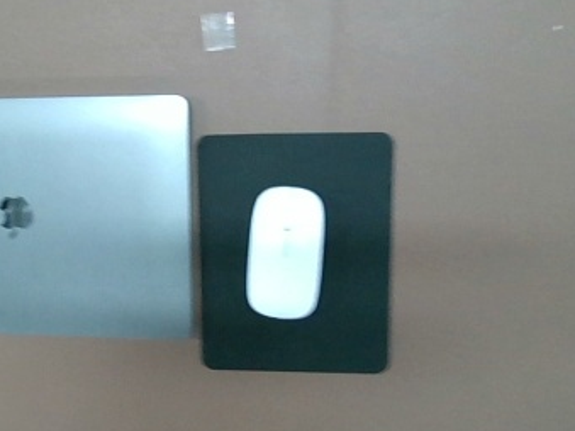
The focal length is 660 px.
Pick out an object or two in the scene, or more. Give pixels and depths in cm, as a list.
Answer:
- black mat [355, 177]: 55.1 cm
- white mouse [287, 251]: 56.0 cm
- closed silver laptop [19, 214]: 54.6 cm

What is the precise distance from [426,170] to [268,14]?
0.180m

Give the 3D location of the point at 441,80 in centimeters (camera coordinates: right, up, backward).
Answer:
(12.1, 10.7, -53.9)

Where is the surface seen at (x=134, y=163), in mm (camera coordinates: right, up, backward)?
(-128, 43, -539)

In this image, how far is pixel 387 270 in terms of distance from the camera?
565 mm

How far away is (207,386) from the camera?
1.916ft

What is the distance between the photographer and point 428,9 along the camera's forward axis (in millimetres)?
529

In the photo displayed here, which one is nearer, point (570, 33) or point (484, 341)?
point (570, 33)

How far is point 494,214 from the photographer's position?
1.826ft

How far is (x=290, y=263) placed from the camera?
0.561 metres

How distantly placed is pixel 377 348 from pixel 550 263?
156 mm

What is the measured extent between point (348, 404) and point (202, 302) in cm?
15.6

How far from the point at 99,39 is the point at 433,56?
27.2 centimetres

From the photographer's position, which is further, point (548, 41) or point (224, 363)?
point (224, 363)

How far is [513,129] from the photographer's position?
1.788 feet

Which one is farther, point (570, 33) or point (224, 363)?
point (224, 363)

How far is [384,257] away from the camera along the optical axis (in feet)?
1.847

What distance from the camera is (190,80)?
539mm
